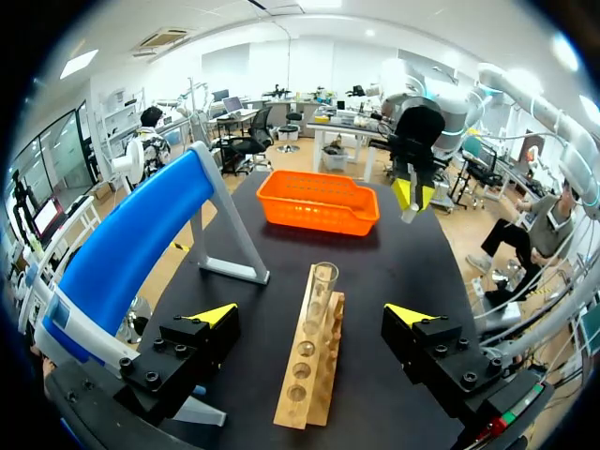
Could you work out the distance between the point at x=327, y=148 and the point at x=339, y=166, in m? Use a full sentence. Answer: The direct distance between the point at x=327, y=148 and the point at x=339, y=166 works out to 0.28 m.
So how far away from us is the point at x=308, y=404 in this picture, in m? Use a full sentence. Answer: In camera coordinates, the point at x=308, y=404 has a depth of 0.16 m.
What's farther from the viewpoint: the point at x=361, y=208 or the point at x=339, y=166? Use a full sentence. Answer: Between the point at x=361, y=208 and the point at x=339, y=166, the more distant from the lens is the point at x=339, y=166.
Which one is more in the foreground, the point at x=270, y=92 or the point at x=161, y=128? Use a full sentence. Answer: Between the point at x=270, y=92 and the point at x=161, y=128, the lens is nearest to the point at x=161, y=128.
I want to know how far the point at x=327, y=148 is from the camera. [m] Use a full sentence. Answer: Seen from the camera, the point at x=327, y=148 lies at a depth of 2.39 m.
